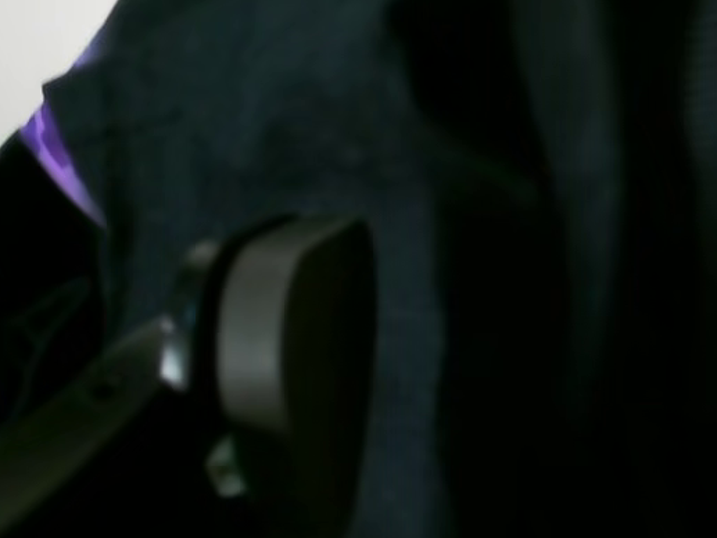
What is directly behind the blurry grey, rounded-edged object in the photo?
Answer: Dark fabric
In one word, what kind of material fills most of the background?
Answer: Fabric
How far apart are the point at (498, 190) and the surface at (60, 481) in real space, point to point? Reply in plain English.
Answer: Between the point at (498, 190) and the surface at (60, 481), the distance is 2.6 inches.
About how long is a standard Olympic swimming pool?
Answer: 50 metres
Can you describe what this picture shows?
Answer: A dim, blurry close-up shows a dark, rounded-edged object in front of dark folded fabric, with a bit of purple and a pale area at the upper left.
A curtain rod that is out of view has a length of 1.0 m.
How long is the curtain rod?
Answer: 1.0 m
